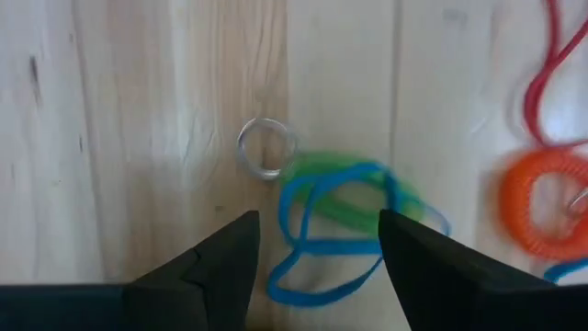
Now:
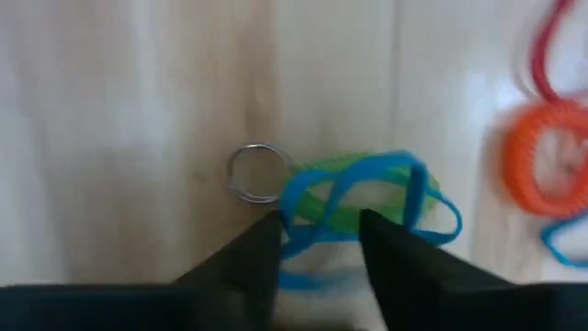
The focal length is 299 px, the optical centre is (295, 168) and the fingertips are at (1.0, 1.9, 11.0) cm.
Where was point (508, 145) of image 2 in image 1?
[505, 187]
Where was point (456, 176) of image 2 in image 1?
[455, 212]
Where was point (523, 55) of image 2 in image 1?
[517, 102]
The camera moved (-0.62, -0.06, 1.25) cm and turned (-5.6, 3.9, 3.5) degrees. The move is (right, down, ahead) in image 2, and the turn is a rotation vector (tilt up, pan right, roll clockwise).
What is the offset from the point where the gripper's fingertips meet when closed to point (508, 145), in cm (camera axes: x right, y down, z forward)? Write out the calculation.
Match in image 1: (505, 187)
Lens distortion: small
Corrected for the turn = (505, 187) rotated by (5.6, -3.9, -3.5) degrees = (476, 146)
Shift in x = 476 - 508 = -32 px
Pixels from centre = 476 - 295 = 181 px
Depth = (focal length · move right - pixels from centre · move ahead) / shift = (299 · (-0.62) - 181 · 1.25) / (-32) = (-185.38 - 226.25) / (-32) = -411.63 / (-32) = 12.9 cm
Right of the camera = (x - centre x) · depth / focal length = (508 - 295) · 12.9 / 299 = 9.2 cm
Down from the camera = (y - centre y) · depth / focal length = (145 - 168) · 12.9 / 299 = -1.0 cm
From the fingertips = (right, down, depth) - fingertips = (9.2, -1.0, 12.9) - (1.0, 1.9, 11.0) = (8.2, -2.9, 1.9) cm
Between the fingers? no
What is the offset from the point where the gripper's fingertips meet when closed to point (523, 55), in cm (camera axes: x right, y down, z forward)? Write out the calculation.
Match in image 1: (517, 102)
Lens distortion: small
Corrected for the turn = (517, 102) rotated by (5.6, -3.9, -3.5) degrees = (487, 62)
Shift in x = 487 - 523 = -36 px
Pixels from centre = 487 - 295 = 192 px
Depth = (focal length · move right - pixels from centre · move ahead) / shift = (299 · (-0.62) - 192 · 1.25) / (-36) = (-185.38 - 240) / (-36) = -425.38 / (-36) = 11.8 cm
Right of the camera = (x - centre x) · depth / focal length = (523 - 295) · 11.8 / 299 = 9.0 cm
Down from the camera = (y - centre y) · depth / focal length = (55 - 168) · 11.8 / 299 = -4.5 cm
From the fingertips = (right, down, depth) - fingertips = (9.0, -4.5, 11.8) - (1.0, 1.9, 11.0) = (8.0, -6.4, 0.8) cm
Between the fingers? no
